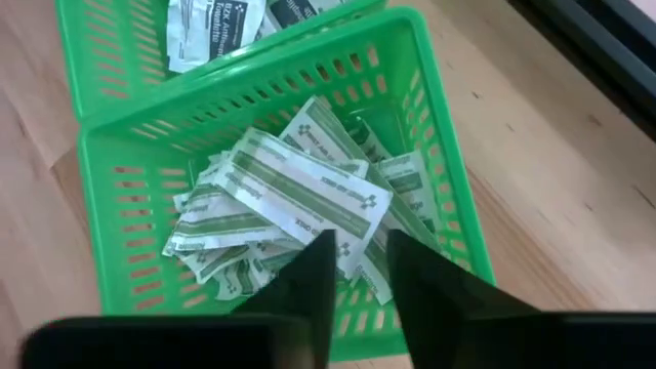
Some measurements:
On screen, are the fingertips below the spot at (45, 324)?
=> No.
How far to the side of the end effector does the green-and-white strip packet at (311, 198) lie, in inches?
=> 0.8 in to the left.
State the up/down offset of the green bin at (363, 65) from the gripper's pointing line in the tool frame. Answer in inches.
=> 2.1 in up.
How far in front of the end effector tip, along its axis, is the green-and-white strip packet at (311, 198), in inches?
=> About 1.0 in.
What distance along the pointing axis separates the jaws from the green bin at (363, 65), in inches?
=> About 1.9 in.
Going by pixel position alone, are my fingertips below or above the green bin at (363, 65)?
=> Below.
